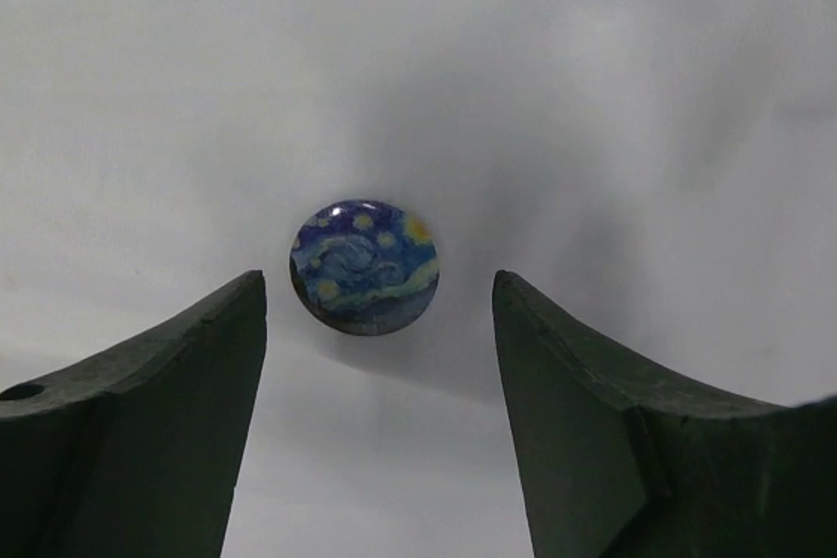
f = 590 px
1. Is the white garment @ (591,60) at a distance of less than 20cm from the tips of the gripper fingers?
yes
